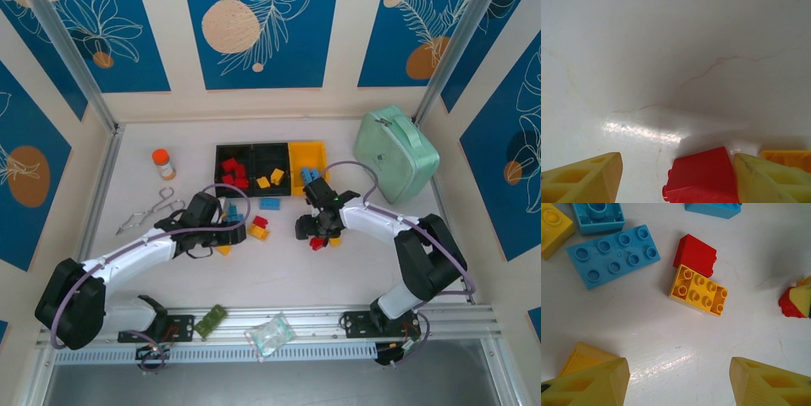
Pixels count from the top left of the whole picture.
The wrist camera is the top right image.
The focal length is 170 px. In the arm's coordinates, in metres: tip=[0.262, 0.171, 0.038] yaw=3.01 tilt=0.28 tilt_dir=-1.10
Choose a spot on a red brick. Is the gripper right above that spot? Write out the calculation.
Red brick: at (703, 177)
Going straight down, the gripper lands at: (683, 140)
Error right in the image ≈ 0.016 m
Error up in the image ≈ -0.011 m
Image right, in the arm's axes = (cos(yaw), sin(yaw)) = (cos(3.01), sin(3.01)) = (-0.991, 0.131)
Image up, in the arm's axes = (-sin(yaw), cos(yaw)) = (-0.131, -0.991)
Move = error right * image right + error up * image up = 0.016 * (-0.991, 0.131) + (-0.011) * (-0.131, -0.991) = (-0.014, 0.013) m
Goal = tip + move = (0.262, 0.171) + (-0.014, 0.013) = (0.248, 0.184) m
Distance to move = sqrt((-0.014)^2 + 0.013^2) = 0.019 m
Lined up (within 0.02 m)? 0.019 < 0.02, so yes
